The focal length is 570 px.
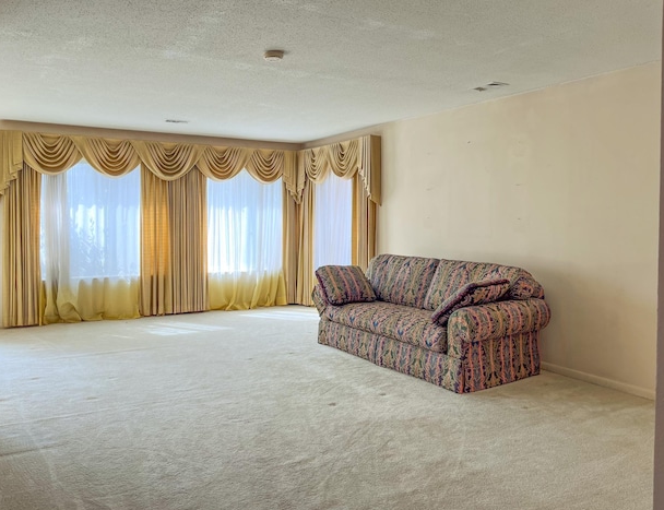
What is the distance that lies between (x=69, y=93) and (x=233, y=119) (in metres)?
1.74

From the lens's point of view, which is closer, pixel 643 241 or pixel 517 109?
pixel 643 241

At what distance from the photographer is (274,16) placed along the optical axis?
300 centimetres

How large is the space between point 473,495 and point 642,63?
3106 millimetres

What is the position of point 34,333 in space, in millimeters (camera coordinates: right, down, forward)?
(-3154, 833, 6124)

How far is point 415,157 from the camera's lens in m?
6.09

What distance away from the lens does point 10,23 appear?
3.11m

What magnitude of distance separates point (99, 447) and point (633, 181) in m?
3.82

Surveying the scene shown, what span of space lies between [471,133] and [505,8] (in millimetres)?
2518

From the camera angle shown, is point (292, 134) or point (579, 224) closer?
point (579, 224)

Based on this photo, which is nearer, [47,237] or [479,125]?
[479,125]

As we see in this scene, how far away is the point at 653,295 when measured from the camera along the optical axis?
153 inches

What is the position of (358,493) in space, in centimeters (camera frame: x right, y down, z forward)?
(12, 107, 259)

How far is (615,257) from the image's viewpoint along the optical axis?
13.7ft

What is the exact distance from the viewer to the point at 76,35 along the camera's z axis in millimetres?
3319

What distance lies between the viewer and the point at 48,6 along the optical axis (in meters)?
2.85

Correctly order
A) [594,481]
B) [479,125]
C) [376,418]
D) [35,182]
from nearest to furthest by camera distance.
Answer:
[594,481] → [376,418] → [479,125] → [35,182]

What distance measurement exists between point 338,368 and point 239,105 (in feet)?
8.53

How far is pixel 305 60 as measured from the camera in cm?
382

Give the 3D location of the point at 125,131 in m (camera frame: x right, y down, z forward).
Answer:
(-2.52, -1.51, 7.02)

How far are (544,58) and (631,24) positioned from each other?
0.71m

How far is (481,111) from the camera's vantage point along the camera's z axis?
5227 mm

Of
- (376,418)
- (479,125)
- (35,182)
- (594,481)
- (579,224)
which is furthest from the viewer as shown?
(35,182)
